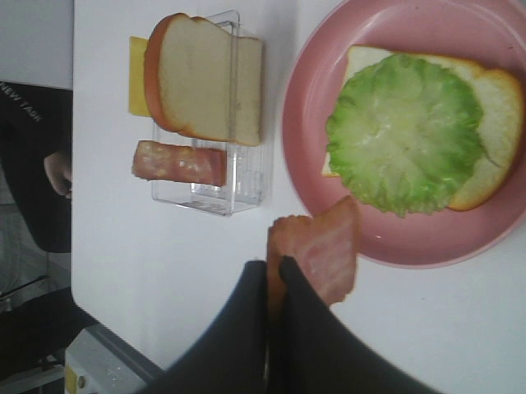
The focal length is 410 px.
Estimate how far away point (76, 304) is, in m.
0.74
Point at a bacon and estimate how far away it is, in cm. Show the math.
Location: (189, 164)
Endpoints: (178, 182), (182, 146)
Apparent span = √((182 − 178)² + (182 − 146)²) = 36 px
Actual span ≈ 4.1 cm
Distance = focal length × actual span ÷ apparent span = 410 × 4.1 ÷ 36 = 46.7 cm
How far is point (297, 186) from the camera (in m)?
0.35
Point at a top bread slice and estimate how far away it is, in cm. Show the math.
Location: (189, 49)
Endpoints: (196, 137), (212, 23)
Apparent span = √((212 − 196)² + (137 − 23)²) = 115 px
Actual span ≈ 9.8 cm
Distance = focal length × actual span ÷ apparent span = 410 × 9.8 ÷ 115 = 34.9 cm
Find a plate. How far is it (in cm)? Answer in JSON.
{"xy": [482, 30], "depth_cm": 26.9}
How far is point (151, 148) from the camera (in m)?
0.45
